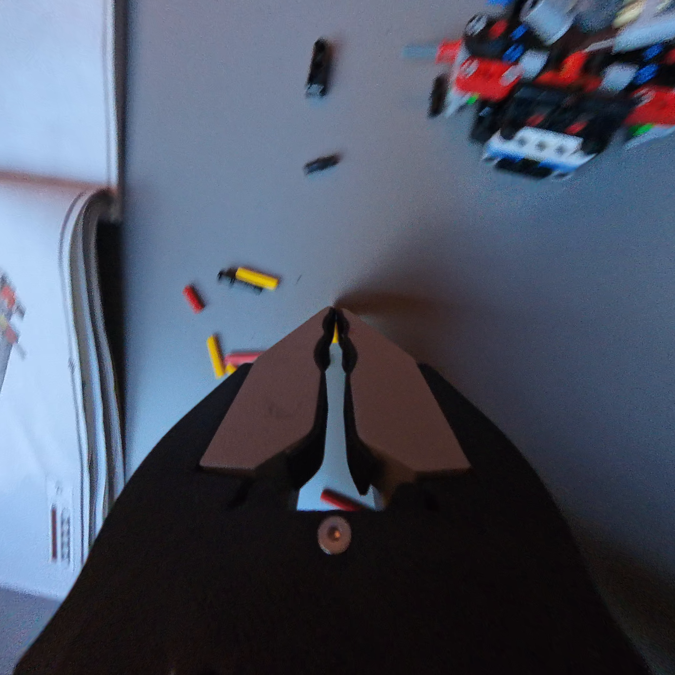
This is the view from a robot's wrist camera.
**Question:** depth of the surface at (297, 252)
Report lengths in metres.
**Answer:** about 0.155m

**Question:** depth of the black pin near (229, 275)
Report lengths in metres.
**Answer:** about 0.155m

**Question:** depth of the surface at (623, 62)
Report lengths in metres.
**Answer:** about 0.109m

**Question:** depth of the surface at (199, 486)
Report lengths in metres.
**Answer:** about 0.061m

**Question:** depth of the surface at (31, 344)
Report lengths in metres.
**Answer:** about 0.161m

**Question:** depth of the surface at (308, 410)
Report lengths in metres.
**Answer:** about 0.079m

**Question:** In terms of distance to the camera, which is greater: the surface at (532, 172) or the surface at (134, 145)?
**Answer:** the surface at (134, 145)

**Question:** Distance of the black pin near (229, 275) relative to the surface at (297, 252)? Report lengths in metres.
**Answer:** about 0.040m

